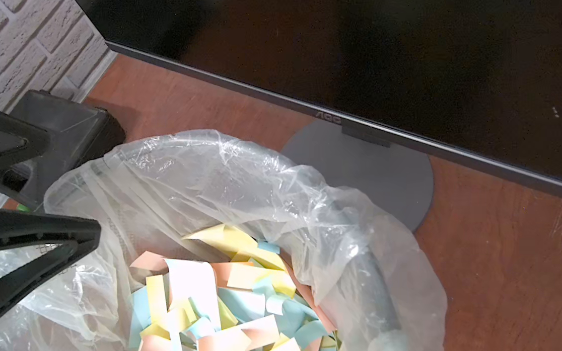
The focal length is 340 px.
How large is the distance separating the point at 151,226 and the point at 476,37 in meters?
0.231

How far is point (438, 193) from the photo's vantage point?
1.433 ft

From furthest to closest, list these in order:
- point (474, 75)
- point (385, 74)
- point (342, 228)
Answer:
point (385, 74) > point (474, 75) > point (342, 228)

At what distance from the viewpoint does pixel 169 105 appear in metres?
0.575

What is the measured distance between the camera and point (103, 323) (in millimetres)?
236

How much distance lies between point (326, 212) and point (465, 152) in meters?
0.151

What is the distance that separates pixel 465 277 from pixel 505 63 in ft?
0.841

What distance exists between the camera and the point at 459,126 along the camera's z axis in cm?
24.7

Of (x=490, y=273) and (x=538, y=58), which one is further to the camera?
(x=490, y=273)

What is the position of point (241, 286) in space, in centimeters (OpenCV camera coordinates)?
(-3.4, 8.6, 27.2)

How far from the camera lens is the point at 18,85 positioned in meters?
0.620

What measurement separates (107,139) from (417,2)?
492 mm

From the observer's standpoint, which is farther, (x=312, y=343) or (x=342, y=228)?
(x=312, y=343)

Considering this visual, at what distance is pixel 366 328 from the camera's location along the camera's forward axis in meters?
0.141

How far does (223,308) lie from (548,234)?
352 mm

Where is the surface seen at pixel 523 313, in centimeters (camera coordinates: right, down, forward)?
(23.4, 12.9, 36.8)

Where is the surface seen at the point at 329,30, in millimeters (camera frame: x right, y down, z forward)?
(28, -86, 231)

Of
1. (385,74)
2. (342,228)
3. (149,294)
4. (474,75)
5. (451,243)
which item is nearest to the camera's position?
(342,228)

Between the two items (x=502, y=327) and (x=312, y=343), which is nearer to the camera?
(x=312, y=343)

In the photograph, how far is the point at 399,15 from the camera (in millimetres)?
204

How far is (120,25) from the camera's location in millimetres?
361

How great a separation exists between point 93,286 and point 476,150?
0.285 meters

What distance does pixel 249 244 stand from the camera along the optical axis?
276 mm
